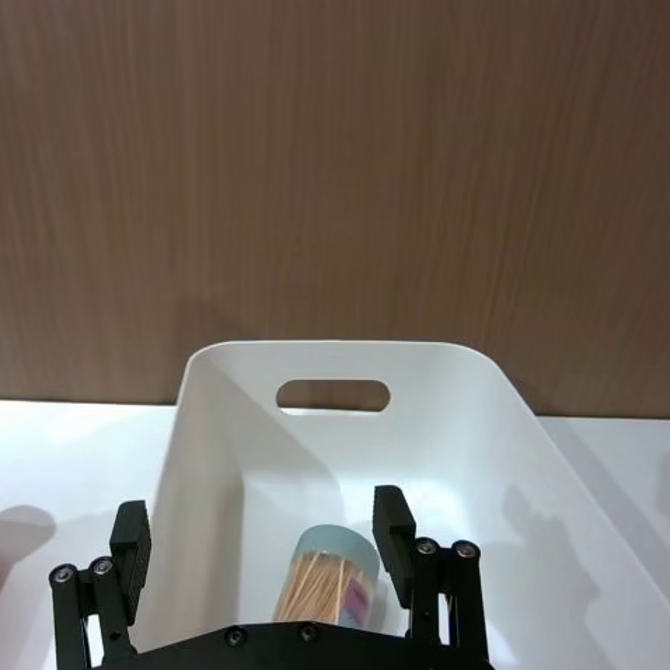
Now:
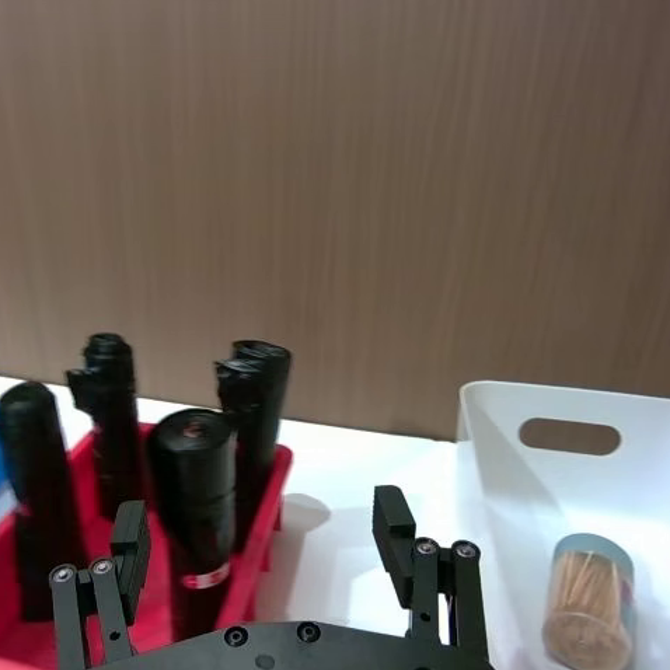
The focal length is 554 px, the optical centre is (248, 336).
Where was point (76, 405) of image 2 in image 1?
out of view
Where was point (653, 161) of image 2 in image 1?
[408, 45]
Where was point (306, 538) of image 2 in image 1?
[11, 573]
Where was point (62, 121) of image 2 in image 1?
out of view
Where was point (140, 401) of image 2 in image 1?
out of view
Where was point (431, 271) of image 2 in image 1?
[169, 202]
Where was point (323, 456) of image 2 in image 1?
[69, 445]
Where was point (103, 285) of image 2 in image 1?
out of view
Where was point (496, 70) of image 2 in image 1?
out of view
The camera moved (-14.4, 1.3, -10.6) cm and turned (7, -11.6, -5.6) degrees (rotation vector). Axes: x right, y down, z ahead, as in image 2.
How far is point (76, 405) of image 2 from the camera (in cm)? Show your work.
In image 1: out of view, so can't triangulate
Depth by eye ≈ 43.4 cm
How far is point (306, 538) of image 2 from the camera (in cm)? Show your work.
In image 1: (11, 573)
Lens distortion: small
Without the rotation = (11, 573) rotated by (-7, 11.6, 5.6) degrees = (101, 619)
Disparity in x = 101 − 306 = -205 px
Pixels from centre = 101 − 248 = -147 px
Depth = (focal length × move right − pixels from centre × move ahead) ÷ disparity = (554 × (-14.4) − (-147) × (-10.6)) ÷ (-205) = (-7977.6 − 1558.2) ÷ (-205) = -9535.8 ÷ (-205) = 46.5 cm
